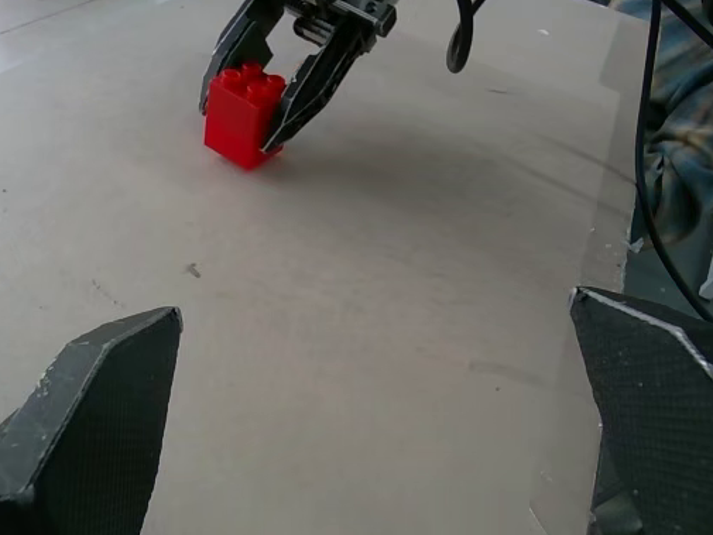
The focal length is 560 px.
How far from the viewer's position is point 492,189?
0.318 meters

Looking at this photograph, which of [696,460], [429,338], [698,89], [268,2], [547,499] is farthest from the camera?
[698,89]

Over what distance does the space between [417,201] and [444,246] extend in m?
0.035

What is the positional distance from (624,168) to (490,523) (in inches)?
10.70

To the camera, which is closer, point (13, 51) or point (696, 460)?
point (696, 460)

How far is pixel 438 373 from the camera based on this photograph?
0.217 metres

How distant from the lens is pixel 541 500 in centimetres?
18.6

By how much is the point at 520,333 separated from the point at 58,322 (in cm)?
18.5

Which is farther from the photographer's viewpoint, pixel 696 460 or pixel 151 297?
pixel 151 297

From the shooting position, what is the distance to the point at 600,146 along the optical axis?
0.382 metres

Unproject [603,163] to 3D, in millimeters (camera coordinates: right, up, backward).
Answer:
(158, 67, -367)

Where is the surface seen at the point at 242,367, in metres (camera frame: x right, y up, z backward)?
(-0.042, -0.037, -0.201)

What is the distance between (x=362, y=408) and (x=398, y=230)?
10.5 centimetres

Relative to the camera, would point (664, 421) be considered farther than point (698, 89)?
No

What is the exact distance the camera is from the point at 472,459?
19.2cm

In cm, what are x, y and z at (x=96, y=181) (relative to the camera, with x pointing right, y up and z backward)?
(-12.3, 4.1, -25.8)

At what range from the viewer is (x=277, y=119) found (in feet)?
0.898

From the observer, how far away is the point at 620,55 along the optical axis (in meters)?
0.522

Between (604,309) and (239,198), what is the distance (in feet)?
0.671

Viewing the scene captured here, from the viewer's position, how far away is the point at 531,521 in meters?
0.180

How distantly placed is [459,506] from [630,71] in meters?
0.450

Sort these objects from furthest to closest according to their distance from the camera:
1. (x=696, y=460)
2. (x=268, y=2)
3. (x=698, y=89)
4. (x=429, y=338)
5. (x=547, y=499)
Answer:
(x=698, y=89), (x=268, y=2), (x=429, y=338), (x=547, y=499), (x=696, y=460)

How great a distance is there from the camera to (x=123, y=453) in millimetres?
72
